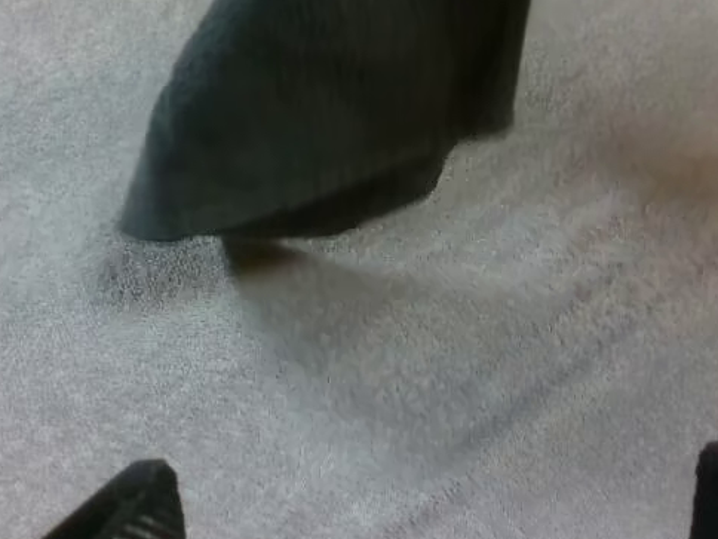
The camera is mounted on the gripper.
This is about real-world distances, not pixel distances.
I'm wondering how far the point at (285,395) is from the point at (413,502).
~8.0 cm
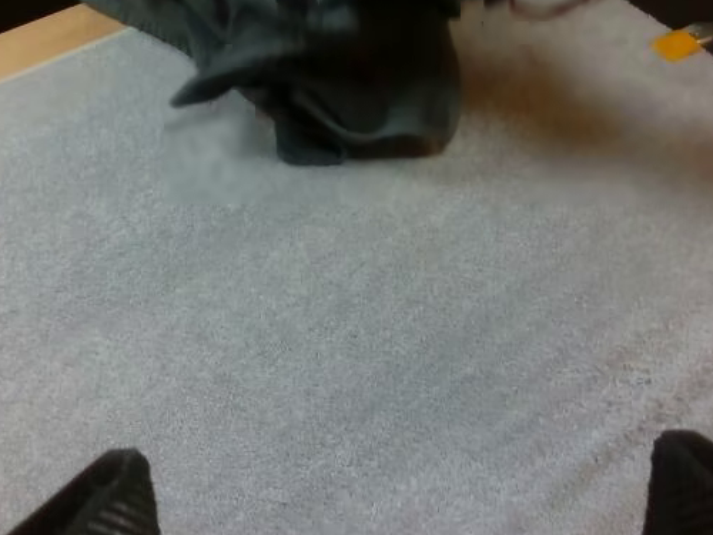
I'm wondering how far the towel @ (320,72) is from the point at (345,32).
~3.1 cm
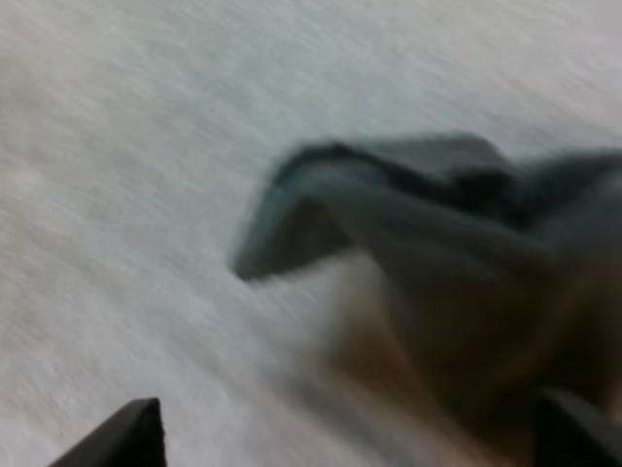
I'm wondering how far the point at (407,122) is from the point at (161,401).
~21.3 cm
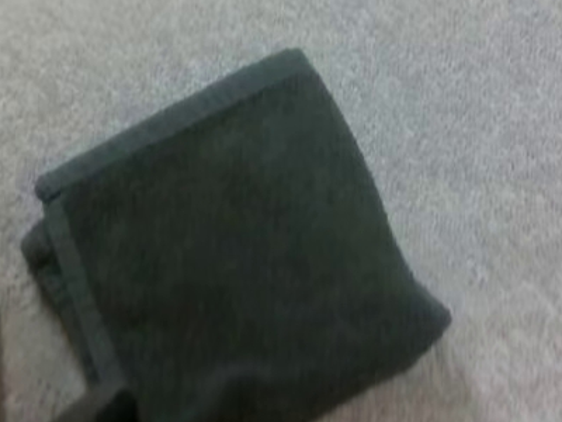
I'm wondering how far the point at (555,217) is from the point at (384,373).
~10.3 cm
